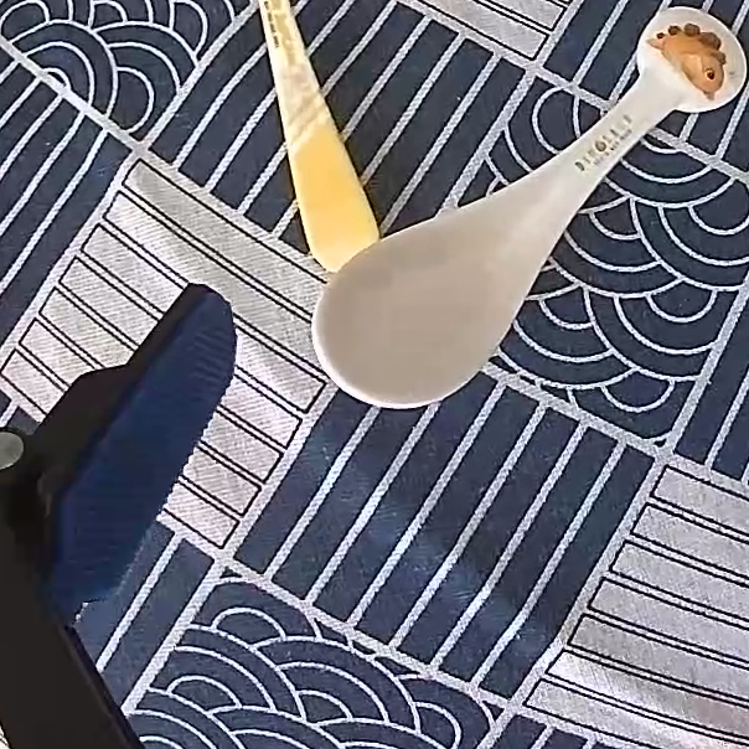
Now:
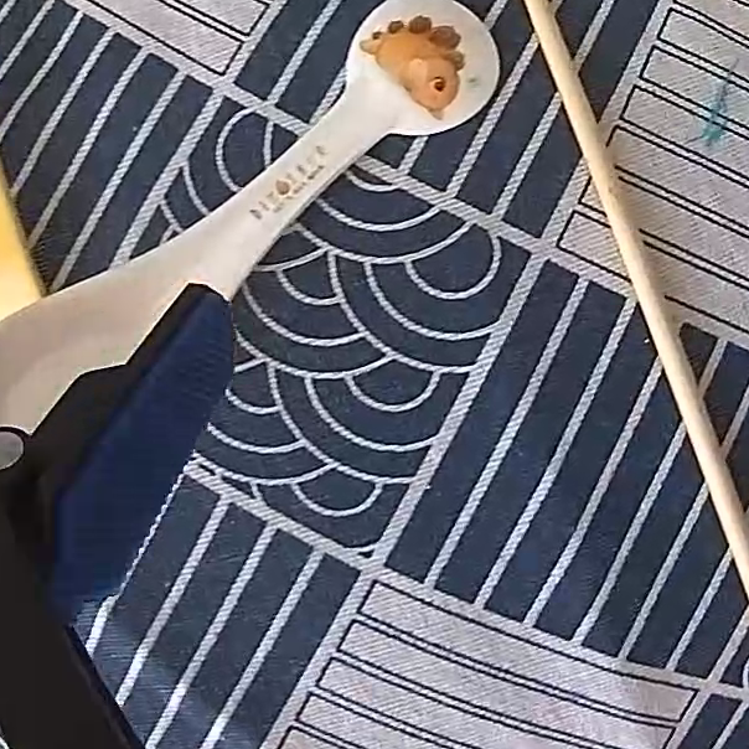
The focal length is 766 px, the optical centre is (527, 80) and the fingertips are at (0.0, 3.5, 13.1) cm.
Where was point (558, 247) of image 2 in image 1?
out of view
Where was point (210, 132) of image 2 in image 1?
[525, 104]
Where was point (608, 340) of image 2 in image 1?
out of view
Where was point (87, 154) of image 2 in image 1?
[411, 119]
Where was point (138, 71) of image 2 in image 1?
[456, 52]
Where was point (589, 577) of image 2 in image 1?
out of view
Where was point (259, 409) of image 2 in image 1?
[575, 326]
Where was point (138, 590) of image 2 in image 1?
[450, 499]
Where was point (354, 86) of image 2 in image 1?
[646, 72]
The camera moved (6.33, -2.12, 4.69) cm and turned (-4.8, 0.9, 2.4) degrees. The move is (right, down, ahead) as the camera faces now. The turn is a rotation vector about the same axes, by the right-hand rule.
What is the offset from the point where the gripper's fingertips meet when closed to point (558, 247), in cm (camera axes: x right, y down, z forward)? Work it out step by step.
Match in image 1: out of view, so can't triangulate
Depth by eye ≈ 15.1 cm
Right of the camera = (x − centre x) × depth ÷ focal length = (558 − 527) × 15.1 ÷ 766 = 0.6 cm
Down from the camera = (y − centre y) × depth ÷ focal length = (247 − 80) × 15.1 ÷ 766 = 3.3 cm
From the fingertips = (right, down, depth) − fingertips = (0.6, 3.3, 15.1) − (0.0, 3.5, 13.1) = (0.6, -0.2, 2.0) cm
Between the fingers? no
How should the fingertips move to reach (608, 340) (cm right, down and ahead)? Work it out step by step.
Match in image 1: out of view, so can't triangulate
Depth by eye ≈ 14.5 cm
Right of the camera ≈ 1.6 cm
Down from the camera ≈ 5.1 cm
From the fingertips = (right, down, depth) − fingertips = (1.6, 5.1, 14.5) − (0.0, 3.5, 13.1) = (1.6, 1.6, 1.4) cm
Between the fingers? no
